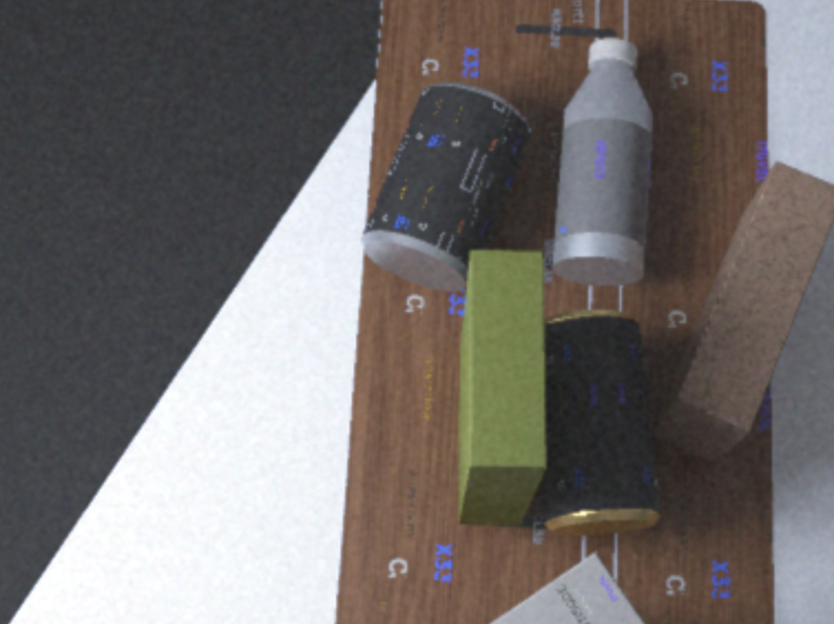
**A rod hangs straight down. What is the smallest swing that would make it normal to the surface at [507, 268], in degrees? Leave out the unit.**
0

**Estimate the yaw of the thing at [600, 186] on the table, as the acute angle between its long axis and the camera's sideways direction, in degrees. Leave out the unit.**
84

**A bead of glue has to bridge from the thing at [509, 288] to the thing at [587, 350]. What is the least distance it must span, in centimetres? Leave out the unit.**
0.4

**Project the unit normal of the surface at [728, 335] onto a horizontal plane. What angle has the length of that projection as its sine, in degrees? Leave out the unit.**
0

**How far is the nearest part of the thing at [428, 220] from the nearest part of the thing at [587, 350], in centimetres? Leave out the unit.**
4.5

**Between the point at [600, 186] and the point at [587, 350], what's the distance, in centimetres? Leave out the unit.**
10.6

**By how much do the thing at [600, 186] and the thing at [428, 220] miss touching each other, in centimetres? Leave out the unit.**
2.1

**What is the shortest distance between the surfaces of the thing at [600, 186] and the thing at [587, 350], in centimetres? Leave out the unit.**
3.1

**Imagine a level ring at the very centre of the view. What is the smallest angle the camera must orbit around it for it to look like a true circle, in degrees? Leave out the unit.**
17

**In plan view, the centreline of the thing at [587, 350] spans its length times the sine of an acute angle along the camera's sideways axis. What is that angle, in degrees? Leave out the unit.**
4

